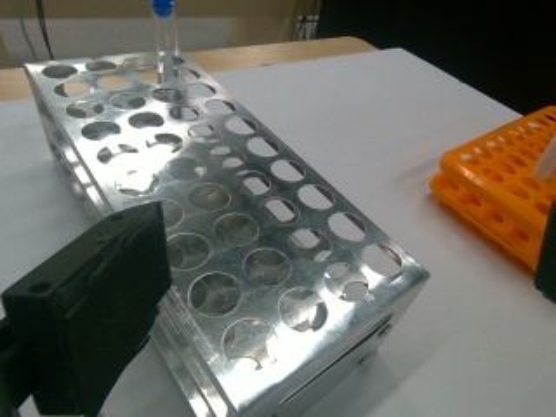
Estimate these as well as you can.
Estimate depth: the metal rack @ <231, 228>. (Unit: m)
It's about 0.166 meters away.
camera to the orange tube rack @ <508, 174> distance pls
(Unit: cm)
Roughly 28.4 centimeters.
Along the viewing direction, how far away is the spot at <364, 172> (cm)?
That's 34.0 centimeters.
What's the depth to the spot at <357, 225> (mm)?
The spot at <357, 225> sits about 182 millimeters away.
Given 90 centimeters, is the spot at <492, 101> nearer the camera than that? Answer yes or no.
yes
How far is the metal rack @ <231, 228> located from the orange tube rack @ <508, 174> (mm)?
Close to 238 millimeters.
